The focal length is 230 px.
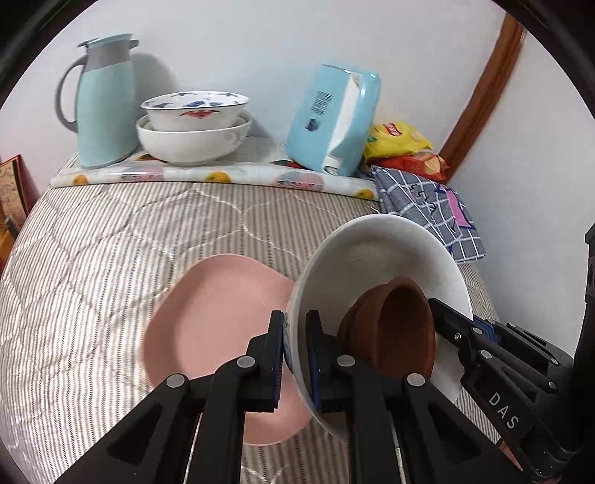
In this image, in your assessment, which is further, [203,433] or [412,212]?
[412,212]

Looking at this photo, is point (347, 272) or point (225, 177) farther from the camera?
point (225, 177)

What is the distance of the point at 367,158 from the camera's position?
1.397 ft

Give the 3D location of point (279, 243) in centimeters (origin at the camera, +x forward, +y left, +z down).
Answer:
(28.2, 1.7, -1.9)

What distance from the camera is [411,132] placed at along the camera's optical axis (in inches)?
16.07

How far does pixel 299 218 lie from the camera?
318 mm

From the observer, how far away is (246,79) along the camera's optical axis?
34.2 centimetres

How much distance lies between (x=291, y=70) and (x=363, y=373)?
0.498 metres

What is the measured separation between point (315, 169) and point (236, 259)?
254mm

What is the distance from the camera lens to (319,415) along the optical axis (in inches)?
2.92

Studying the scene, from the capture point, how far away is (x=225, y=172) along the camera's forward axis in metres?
0.303

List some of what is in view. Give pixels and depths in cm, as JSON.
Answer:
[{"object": "pink plate", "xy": [219, 319], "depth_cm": 19.0}]

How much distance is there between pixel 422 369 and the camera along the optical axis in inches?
4.32

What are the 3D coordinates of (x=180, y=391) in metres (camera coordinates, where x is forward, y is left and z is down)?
(0.059, 0.037, 0.043)

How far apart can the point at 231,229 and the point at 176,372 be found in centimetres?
18.1

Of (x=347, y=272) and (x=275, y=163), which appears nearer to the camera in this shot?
(x=347, y=272)

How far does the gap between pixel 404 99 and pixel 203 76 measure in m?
0.462

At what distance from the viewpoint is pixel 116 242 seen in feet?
0.709
